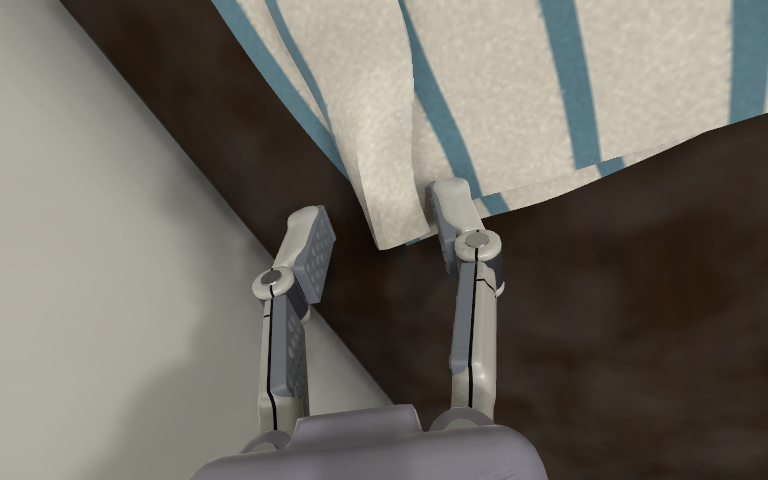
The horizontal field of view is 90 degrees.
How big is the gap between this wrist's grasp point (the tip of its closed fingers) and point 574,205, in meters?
0.071

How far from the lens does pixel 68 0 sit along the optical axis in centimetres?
13.4

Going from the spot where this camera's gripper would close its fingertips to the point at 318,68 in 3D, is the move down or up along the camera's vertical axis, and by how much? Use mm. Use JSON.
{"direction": "up", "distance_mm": 52}

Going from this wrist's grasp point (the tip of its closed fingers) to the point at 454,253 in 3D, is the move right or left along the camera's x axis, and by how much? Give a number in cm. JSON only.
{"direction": "right", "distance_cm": 2.1}

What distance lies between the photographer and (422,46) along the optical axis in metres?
0.115

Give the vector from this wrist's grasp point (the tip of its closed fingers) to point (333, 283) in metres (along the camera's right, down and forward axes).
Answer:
(-0.024, 0.024, 0.067)

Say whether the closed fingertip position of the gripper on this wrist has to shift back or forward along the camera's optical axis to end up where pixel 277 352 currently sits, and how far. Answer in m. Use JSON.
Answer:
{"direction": "back", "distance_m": 0.042}

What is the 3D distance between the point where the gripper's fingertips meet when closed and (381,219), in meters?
0.006

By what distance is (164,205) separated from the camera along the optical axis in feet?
0.529

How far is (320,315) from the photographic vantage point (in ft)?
0.713

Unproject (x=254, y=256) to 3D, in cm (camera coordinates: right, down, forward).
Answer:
(-6.6, 0.8, 19.7)

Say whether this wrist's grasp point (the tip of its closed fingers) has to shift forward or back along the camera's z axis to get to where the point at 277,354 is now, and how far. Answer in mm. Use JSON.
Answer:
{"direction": "back", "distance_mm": 43}

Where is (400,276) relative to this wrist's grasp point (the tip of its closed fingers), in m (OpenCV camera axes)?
(0.009, 0.019, 0.052)

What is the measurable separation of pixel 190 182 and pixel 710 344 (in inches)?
9.30

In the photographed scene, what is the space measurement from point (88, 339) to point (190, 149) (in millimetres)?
81

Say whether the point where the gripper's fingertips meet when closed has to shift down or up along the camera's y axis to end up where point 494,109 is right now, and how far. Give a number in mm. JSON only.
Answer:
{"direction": "up", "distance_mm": 39}

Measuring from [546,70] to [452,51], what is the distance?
27 mm

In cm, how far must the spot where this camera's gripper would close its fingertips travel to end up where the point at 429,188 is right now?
2.4

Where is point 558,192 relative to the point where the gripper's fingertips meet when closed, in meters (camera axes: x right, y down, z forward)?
(0.061, -0.014, 0.004)

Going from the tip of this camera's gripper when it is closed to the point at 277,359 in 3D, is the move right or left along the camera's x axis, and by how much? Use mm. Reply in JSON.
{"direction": "left", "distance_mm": 22}
